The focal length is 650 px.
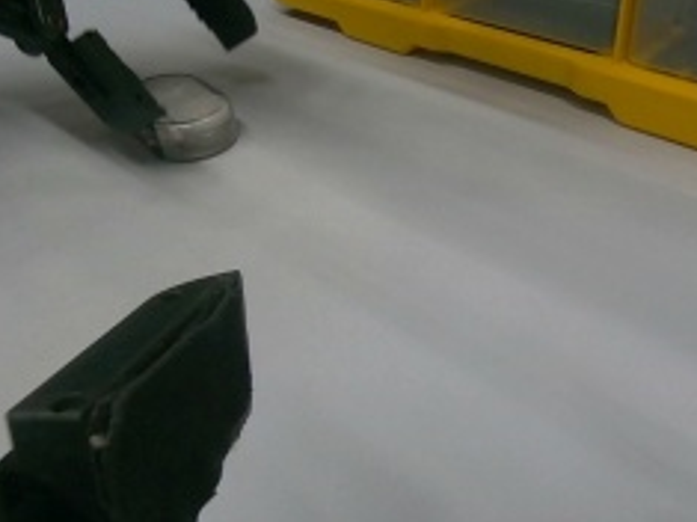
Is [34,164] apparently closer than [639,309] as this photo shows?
No

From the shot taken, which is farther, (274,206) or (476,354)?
(274,206)

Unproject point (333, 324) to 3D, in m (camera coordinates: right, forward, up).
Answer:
(-0.004, 0.217, -0.021)

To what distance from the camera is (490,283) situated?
0.22 m

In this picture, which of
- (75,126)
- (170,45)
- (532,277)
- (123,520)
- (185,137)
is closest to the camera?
(123,520)

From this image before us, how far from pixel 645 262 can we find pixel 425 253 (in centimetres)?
8.0

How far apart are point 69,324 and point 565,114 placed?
23.3cm

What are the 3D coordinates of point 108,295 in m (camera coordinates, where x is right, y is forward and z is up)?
(-0.083, 0.244, -0.012)

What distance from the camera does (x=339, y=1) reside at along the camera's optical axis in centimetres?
40.3

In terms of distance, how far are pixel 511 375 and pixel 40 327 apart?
0.520 ft

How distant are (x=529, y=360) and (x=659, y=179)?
4.73 inches

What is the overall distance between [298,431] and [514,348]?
7.0cm

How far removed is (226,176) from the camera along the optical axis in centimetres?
29.8

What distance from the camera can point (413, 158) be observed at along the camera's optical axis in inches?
11.52

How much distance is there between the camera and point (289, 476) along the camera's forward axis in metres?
0.17

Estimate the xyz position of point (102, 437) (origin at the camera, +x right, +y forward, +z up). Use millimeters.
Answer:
(-24, 67, -17)

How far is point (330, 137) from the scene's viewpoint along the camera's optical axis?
1.034ft

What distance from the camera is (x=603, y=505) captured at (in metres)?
0.15

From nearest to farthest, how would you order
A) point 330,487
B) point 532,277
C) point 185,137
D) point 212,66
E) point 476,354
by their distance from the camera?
point 330,487 < point 476,354 < point 532,277 < point 185,137 < point 212,66

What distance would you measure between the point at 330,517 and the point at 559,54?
24.5cm

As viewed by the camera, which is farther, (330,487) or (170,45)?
(170,45)

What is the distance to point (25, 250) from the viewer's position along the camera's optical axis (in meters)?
0.27

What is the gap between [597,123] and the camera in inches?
11.80
